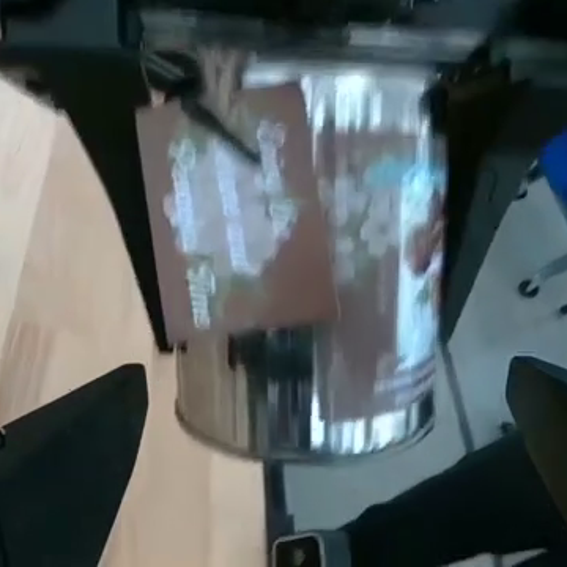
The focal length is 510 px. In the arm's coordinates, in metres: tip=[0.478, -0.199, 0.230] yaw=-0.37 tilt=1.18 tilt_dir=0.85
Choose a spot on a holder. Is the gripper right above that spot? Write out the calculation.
Holder: at (314, 274)
Where the gripper would land: (290, 397)
Error right in the picture ≈ -0.010 m (measured in the arm's xy plane; from this camera angle, the point appears right of the landing spot)
Error up in the picture ≈ 0.018 m
Picture right, in the arm's axes = (cos(yaw), sin(yaw)) = (cos(-0.37), sin(-0.37)) = (0.932, -0.362)
Picture up, in the arm's axes = (-sin(yaw), cos(yaw)) = (0.362, 0.932)
Move = error right * picture right + error up * picture up = -0.010 * (0.932, -0.362) + 0.018 * (0.362, 0.932) = (-0.003, 0.020) m
Target = tip + move = (0.478, -0.199) + (-0.003, 0.020) = (0.475, -0.179) m
Distance to move = sqrt((-0.003)^2 + 0.020^2) = 0.02022 m
Lined up (within 0.02 m)? 0.02022 >= 0.02, so no
